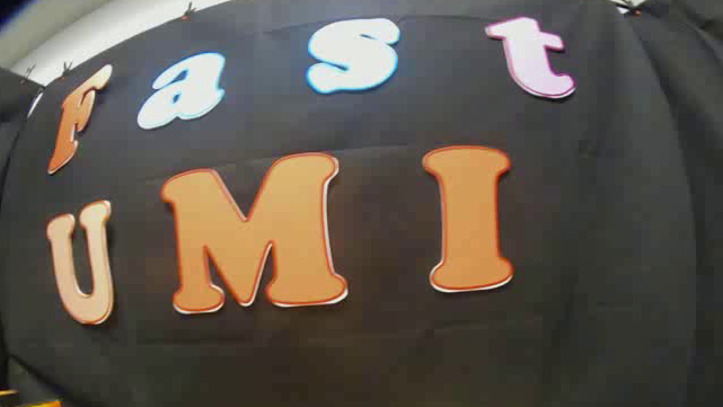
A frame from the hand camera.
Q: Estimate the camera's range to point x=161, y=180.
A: I'd say 0.684 m.
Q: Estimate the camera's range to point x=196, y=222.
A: I'd say 0.671 m.
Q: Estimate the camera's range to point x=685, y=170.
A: I'd say 0.574 m.
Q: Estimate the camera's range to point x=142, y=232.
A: I'd say 0.674 m.
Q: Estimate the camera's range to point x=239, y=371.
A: I'd say 0.649 m.
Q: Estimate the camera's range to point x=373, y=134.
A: I'd say 0.690 m.
